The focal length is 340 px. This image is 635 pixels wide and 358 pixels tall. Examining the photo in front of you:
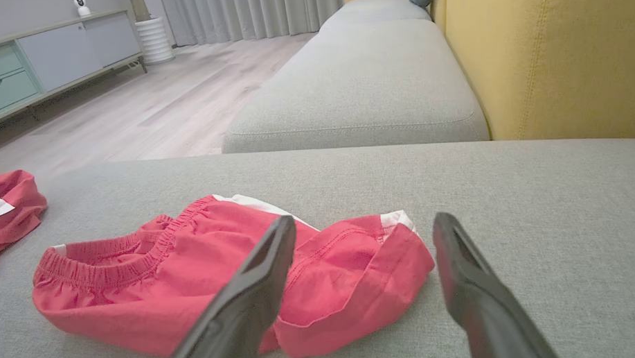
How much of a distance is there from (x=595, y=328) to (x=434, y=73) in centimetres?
70.8

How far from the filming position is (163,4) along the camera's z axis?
3979 millimetres

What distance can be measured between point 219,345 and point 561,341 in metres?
0.242

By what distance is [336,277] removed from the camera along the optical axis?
24.4 centimetres

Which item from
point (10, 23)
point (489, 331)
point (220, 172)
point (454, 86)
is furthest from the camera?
point (10, 23)

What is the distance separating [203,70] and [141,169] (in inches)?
102.44

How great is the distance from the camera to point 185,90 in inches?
97.18

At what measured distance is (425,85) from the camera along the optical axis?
74.3 cm

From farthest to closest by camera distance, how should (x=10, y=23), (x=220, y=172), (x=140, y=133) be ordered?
(x=10, y=23) > (x=140, y=133) > (x=220, y=172)

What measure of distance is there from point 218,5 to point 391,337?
14.043 feet

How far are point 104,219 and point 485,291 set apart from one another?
47.3 cm

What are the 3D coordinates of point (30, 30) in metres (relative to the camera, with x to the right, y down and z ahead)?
(-1.713, -0.883, 2.215)

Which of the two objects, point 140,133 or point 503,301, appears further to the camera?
point 140,133

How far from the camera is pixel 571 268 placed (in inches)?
9.70

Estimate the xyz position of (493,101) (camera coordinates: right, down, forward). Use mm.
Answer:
(343, -152, 638)

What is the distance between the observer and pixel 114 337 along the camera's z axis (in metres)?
0.251

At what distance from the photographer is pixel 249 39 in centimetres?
395.8

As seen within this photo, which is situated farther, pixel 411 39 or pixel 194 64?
pixel 194 64

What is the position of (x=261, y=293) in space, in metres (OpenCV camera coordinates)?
(-0.013, 0.027, 0.081)

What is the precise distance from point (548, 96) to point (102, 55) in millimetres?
3055

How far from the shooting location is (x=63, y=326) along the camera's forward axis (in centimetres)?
25.5

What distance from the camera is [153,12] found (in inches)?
146.78

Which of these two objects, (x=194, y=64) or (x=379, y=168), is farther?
(x=194, y=64)
